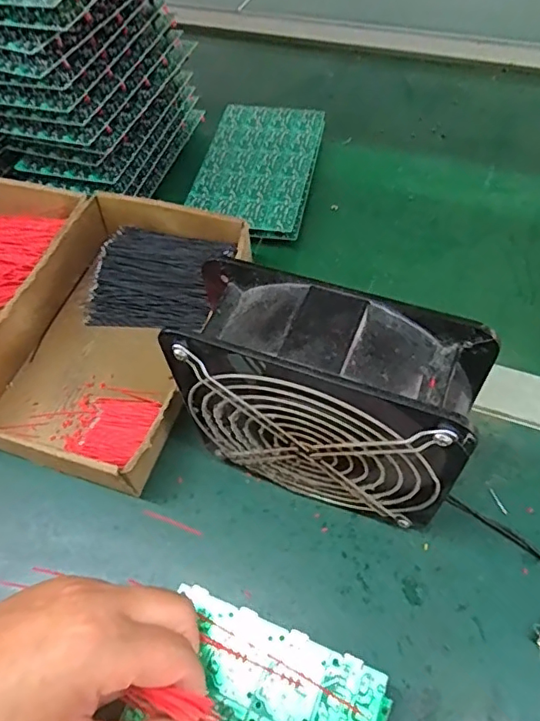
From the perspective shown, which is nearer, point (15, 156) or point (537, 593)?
point (537, 593)

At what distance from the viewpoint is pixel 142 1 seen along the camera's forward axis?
0.473 m

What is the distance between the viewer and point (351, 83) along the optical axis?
0.649 m

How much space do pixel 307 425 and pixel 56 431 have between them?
0.217 meters

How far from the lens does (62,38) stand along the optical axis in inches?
15.91

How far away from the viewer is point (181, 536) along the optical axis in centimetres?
34.6

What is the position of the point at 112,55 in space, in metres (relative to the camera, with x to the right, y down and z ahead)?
(-0.132, -0.256, 0.451)

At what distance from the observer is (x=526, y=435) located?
0.366 meters

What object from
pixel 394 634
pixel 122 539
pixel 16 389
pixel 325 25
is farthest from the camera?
pixel 325 25

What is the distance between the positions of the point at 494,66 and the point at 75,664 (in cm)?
72.0

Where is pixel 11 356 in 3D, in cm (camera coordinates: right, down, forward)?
(-19.9, -0.3, 40.9)

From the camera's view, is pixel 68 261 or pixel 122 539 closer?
pixel 122 539

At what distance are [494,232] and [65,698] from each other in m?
0.468

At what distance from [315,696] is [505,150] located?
0.526m

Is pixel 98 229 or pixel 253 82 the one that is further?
pixel 253 82

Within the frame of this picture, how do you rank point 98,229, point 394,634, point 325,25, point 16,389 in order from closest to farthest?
point 394,634 → point 16,389 → point 98,229 → point 325,25

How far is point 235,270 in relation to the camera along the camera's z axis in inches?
10.68

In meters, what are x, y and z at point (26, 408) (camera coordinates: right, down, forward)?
(-0.184, 0.036, 0.403)

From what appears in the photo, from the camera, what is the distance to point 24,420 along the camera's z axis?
396mm

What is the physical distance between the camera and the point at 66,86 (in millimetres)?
415

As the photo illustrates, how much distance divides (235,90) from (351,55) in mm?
169

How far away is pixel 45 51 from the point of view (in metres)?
0.398

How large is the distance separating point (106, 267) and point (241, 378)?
0.833 ft
